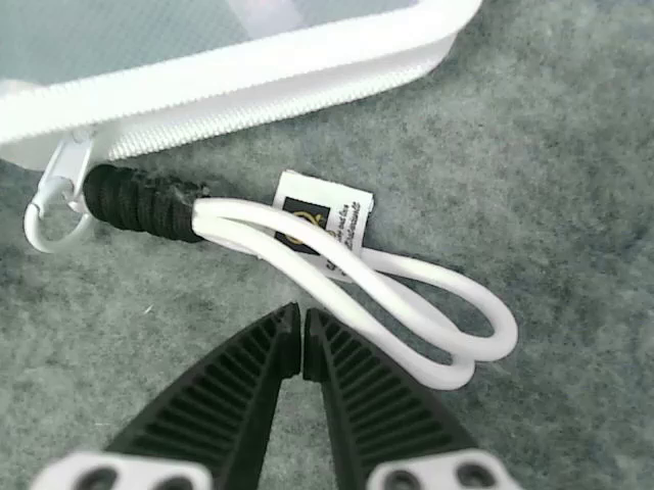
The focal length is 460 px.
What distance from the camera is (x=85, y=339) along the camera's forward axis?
0.144 metres

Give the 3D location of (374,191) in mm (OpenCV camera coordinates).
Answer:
(12, -17, 146)

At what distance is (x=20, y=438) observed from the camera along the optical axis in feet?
0.460

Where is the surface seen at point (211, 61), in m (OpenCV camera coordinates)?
(-0.032, -0.047, 0.118)

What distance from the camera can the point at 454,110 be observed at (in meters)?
0.148

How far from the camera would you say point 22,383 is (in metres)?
0.143

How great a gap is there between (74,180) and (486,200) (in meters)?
0.122

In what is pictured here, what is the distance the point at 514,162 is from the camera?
14.6 centimetres

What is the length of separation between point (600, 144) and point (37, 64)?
0.604ft

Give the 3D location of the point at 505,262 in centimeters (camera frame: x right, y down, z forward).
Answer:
(5.2, 0.5, 14.3)

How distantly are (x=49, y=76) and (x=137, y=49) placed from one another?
3.0 centimetres

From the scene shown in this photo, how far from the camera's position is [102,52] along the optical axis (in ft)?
0.497

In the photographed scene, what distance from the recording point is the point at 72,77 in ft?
0.496

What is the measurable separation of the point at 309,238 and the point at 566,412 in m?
0.093

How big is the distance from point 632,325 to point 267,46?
13.3 centimetres

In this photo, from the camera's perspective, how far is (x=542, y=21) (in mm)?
148

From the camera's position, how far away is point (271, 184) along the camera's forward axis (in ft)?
0.485

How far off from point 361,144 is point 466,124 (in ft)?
0.112
